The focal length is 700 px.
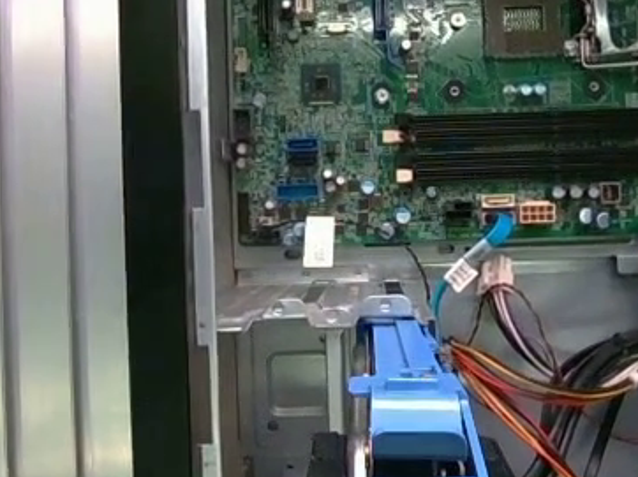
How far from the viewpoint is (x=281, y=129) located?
37.3 centimetres

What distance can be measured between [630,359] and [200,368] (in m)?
0.213

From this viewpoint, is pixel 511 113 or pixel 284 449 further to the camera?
pixel 284 449

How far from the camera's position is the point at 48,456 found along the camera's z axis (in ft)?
1.349

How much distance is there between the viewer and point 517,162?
361 millimetres

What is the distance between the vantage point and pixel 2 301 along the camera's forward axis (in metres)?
0.409

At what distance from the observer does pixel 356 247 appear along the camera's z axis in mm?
376

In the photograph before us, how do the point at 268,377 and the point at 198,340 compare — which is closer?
the point at 198,340

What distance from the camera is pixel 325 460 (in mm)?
142

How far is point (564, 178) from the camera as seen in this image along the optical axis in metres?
0.360

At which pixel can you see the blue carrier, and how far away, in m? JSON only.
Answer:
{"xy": [415, 440], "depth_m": 0.127}

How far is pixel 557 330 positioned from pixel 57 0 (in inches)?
13.28

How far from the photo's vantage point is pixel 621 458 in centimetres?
38.3

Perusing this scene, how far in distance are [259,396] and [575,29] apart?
0.871 feet

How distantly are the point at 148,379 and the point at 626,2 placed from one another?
0.307m

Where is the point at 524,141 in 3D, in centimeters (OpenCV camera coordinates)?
(10.9, -5.1, 36.0)

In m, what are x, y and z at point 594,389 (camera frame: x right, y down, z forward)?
(0.128, 0.070, 0.320)
